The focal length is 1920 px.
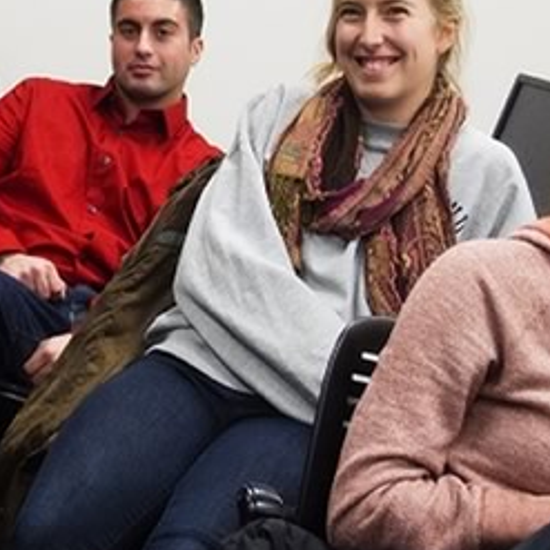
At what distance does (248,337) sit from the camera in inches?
107

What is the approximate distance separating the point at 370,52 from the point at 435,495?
1112 mm

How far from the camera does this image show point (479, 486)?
202 cm

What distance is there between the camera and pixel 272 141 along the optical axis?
292cm

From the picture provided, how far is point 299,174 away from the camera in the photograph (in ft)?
9.36

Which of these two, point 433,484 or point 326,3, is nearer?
point 433,484

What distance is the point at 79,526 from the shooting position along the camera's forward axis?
2563mm

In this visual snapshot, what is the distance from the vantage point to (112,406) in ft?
8.78

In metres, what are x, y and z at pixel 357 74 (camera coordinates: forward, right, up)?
(2.96, 0.13, 0.31)

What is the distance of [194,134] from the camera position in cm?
397

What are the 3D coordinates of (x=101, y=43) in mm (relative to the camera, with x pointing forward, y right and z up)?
(4898, -440, 587)

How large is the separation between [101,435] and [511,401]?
0.76 m

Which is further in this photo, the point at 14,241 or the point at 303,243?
the point at 14,241

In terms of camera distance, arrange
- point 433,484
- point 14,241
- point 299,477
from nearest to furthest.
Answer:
1. point 433,484
2. point 299,477
3. point 14,241

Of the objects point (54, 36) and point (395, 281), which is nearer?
point (395, 281)

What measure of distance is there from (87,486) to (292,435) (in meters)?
0.29

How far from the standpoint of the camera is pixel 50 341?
11.0 feet

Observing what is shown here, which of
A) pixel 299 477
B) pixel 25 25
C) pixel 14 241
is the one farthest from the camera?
pixel 25 25

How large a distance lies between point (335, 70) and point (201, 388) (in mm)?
606

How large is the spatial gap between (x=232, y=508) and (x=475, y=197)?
0.70 metres

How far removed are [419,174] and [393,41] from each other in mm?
220

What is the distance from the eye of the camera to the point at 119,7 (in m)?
3.91

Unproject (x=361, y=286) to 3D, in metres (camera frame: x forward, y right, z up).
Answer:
(2.83, 0.13, -0.02)
